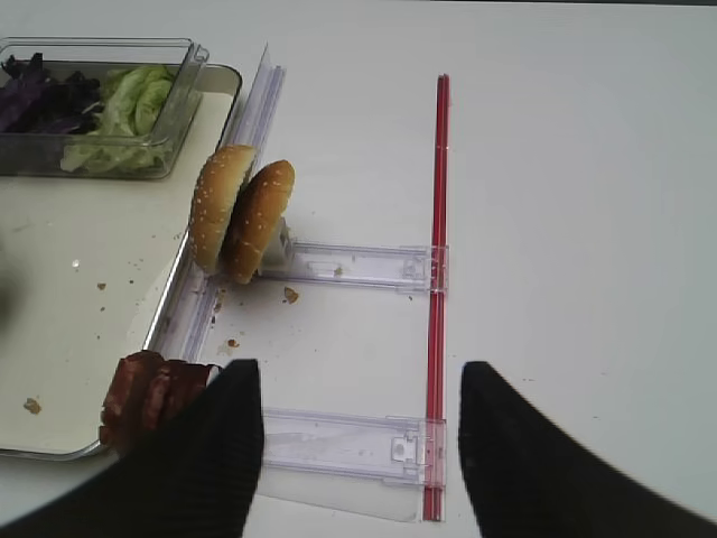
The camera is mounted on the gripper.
Input: Which object, point (552, 504) or point (648, 201), has more distance to the camera?
Output: Between point (552, 504) and point (648, 201), the object deeper in the scene is point (648, 201).
Input: What's the depth to point (6, 474)? Report lengths in centimeters.
Output: The distance between the lens and point (6, 474) is 33.3 cm.
Input: Give the depth of point (117, 309) relative to the camera. Report lengths in centimeters.
Output: The depth of point (117, 309) is 38.6 cm.
Input: what is distance of point (363, 332) to the camera
Report lengths in centimeters.
Output: The camera is separated from point (363, 332) by 36.2 cm.
Input: Estimate the camera's range to point (621, 25). Report lengths in centimeters.
Output: In this image, the depth of point (621, 25) is roughly 53.1 cm.
